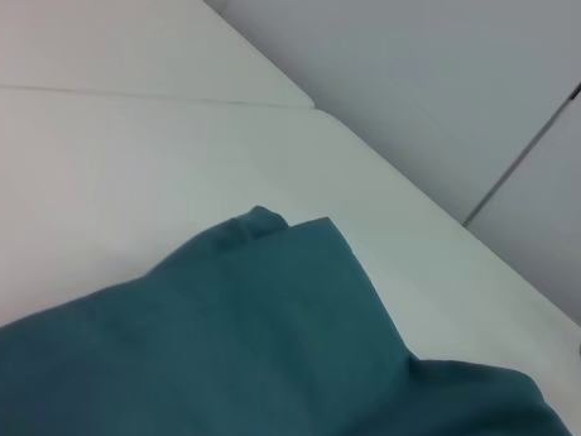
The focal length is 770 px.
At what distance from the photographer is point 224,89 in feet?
2.31

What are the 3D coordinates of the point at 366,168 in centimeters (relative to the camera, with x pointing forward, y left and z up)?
(75.4, -7.5, 4.9)

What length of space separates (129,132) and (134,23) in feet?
0.73

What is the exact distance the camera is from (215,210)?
0.49 m

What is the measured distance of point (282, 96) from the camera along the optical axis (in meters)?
0.79

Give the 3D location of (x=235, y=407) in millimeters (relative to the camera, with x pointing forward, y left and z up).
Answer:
(329, 23, -81)

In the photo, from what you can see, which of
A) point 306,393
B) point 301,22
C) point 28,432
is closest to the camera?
point 28,432

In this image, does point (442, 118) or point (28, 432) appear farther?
point (442, 118)

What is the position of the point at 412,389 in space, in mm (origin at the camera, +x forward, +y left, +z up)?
(415, -66, -93)

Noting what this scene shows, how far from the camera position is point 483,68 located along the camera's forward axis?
0.78 meters

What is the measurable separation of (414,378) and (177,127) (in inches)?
10.36

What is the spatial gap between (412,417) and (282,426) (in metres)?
0.09

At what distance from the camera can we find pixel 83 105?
1.674 ft

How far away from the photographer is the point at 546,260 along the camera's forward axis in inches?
30.37

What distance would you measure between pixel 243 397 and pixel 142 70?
35.9cm

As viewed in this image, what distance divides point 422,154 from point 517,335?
266 mm

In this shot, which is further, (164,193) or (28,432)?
(164,193)

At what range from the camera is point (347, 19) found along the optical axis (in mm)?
848

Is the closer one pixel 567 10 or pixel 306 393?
pixel 306 393

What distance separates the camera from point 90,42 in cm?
60.6

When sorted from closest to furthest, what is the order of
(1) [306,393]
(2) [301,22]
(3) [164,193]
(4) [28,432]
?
(4) [28,432]
(1) [306,393]
(3) [164,193]
(2) [301,22]

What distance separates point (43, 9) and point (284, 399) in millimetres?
398

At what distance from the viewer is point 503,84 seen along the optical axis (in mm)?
772
